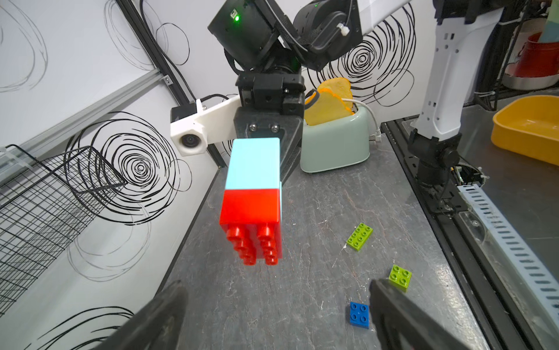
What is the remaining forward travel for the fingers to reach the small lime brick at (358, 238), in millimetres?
~289mm
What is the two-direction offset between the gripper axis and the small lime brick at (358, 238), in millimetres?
191mm right, then 245mm down
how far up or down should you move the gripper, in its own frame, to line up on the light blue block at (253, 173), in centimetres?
3.8cm up
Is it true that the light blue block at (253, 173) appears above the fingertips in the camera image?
yes
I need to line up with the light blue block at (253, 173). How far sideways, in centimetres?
1.4cm left
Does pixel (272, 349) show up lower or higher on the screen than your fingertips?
lower
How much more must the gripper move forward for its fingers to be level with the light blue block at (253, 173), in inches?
~1.6in
